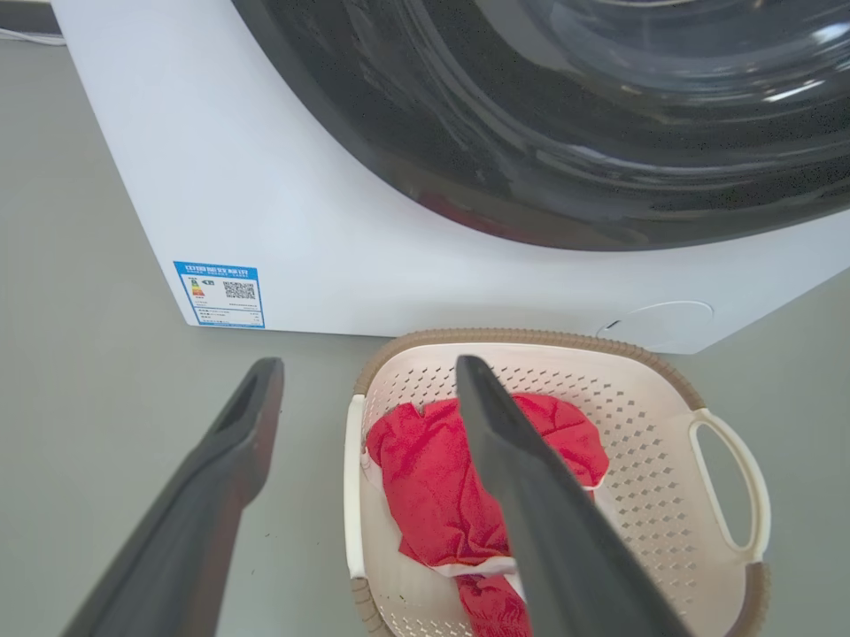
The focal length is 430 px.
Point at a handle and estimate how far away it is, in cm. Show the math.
Position in the image: (753, 549)
Edges: (712, 413), (760, 560)
Apparent size = sqrt((760 - 712)^2 + (560 - 413)^2) = 155 px
Actual size: about 10.4 cm
Depth = focal length * actual size / apparent size = 430 * 10.4 / 155 = 28.9 cm
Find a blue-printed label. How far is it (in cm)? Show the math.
Position in the image: (222, 286)
Edges: (186, 293), (259, 297)
Apparent size = sqrt((259 - 186)^2 + (297 - 293)^2) = 73 px
Actual size: about 6.8 cm
Depth = focal length * actual size / apparent size = 430 * 6.8 / 73 = 40.1 cm
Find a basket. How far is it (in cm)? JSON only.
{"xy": [644, 408], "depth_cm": 37.6}
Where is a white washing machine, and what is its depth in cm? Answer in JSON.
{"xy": [588, 166], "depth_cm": 24.7}
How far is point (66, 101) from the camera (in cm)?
60.5
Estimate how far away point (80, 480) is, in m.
0.382
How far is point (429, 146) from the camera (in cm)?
23.3
